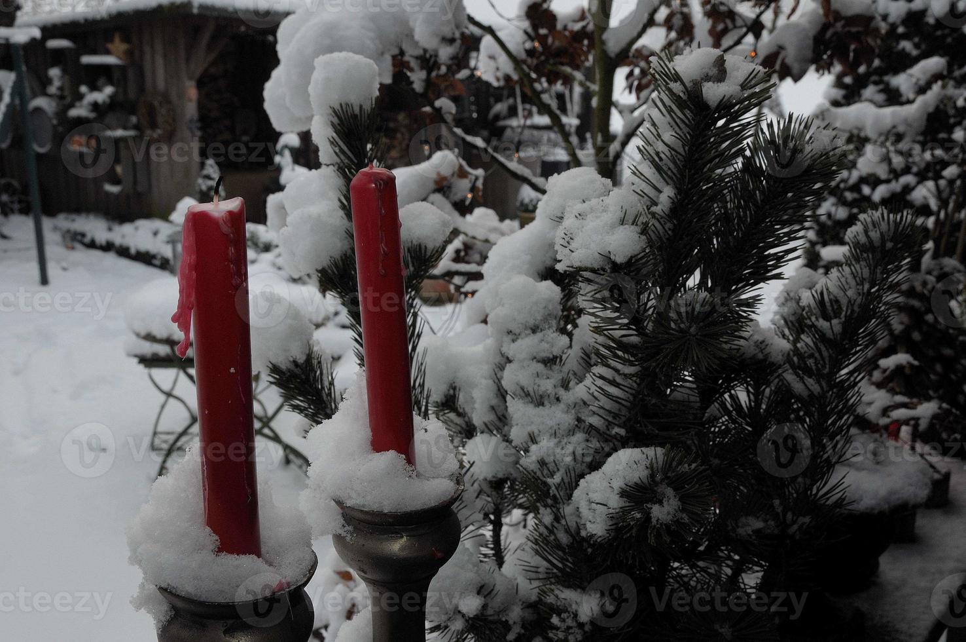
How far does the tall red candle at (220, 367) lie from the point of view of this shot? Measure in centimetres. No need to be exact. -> Roughly 65 cm.
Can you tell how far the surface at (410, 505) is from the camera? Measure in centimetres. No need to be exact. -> Roughly 71 cm.
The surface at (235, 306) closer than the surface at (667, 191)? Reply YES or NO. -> YES.
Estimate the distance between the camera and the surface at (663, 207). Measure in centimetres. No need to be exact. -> Roughly 89 cm.
